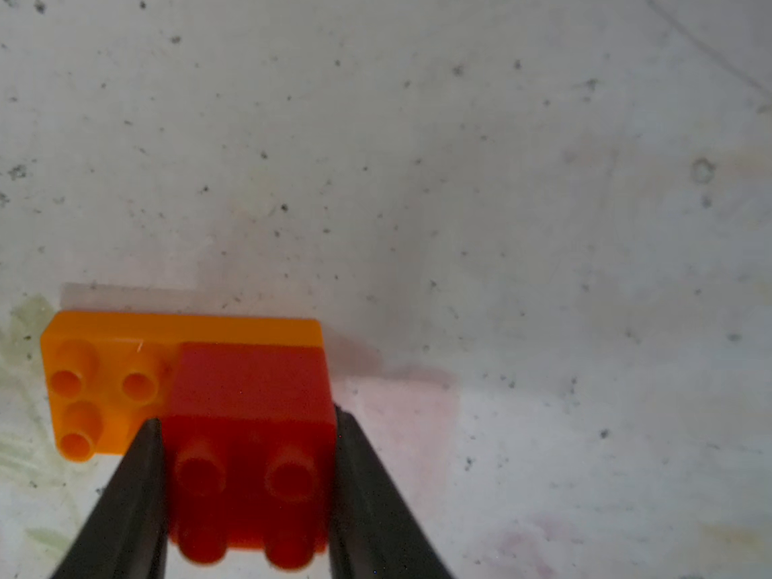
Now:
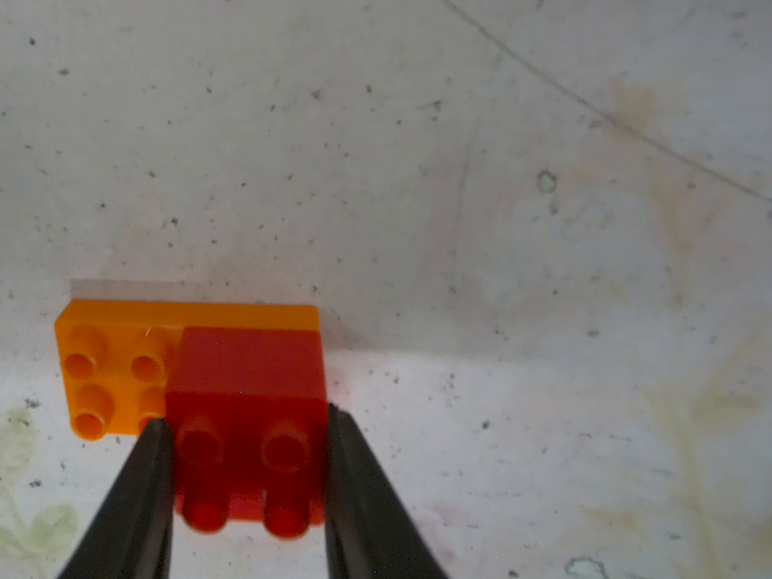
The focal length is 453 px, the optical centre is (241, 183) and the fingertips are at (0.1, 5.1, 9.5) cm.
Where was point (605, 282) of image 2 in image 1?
[754, 282]
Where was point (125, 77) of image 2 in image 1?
[244, 46]
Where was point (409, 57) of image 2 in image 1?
[566, 30]
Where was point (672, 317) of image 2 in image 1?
out of view
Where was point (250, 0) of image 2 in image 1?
out of view
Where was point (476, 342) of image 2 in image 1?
[604, 345]
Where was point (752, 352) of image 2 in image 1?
out of view
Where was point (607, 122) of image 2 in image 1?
out of view
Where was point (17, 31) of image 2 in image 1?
out of view
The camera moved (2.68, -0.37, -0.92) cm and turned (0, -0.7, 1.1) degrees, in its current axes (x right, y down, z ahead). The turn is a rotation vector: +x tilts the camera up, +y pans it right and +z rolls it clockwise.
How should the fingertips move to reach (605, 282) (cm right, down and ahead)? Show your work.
Same point in image 1: (754, 282)
Lens distortion: small
With the camera's turn undone = (754, 282) rotated by (0, 0.7, -1.1) degrees = (769, 273)
Disparity in x = 769 − 605 = 164 px
Pixels from centre = 769 − 241 = 528 px
Depth = (focal length × move right − pixels from centre × move ahead) / disparity = (453 × 2.68 − 528 × (-0.92)) / 164 = (1214.04 − (-485.76)) / 164 = 1699.8 / 164 = 10.4 cm
Right of the camera ≈ 8.4 cm
Down from the camera ≈ 2.1 cm
From the fingertips = (right, down, depth) − fingertips = (8.4, 2.1, 10.4) − (0.1, 5.1, 9.5) = (8.3, -3.0, 0.9) cm
Between the fingers? no
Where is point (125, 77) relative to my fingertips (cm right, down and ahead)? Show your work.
Same point in image 1: (244, 46)
Lens distortion: small
With the camera's turn undone = (244, 46) rotated by (0, 0.7, -1.1) degrees = (247, 46)
Disparity in x = 247 − 125 = 122 px
Pixels from centre = 247 − 241 = 6 px
Depth = (focal length × move right − pixels from centre × move ahead) / disparity = (453 × 2.68 − 6 × (-0.92)) / 122 = (1214.04 − (-5.52)) / 122 = 1219.56 / 122 = 10.0 cm
Right of the camera = (x − centre x) × depth / focal length = (125 − 241) × 10.0 / 453 = -2.6 cm
Down from the camera = (y − centre y) × depth / focal length = (77 − 183) × 10.0 / 453 = -2.3 cm
From the fingertips = (right, down, depth) − fingertips = (-2.6, -2.3, 10.0) − (0.1, 5.1, 9.5) = (-2.7, -7.4, 0.5) cm
Between the fingers? no
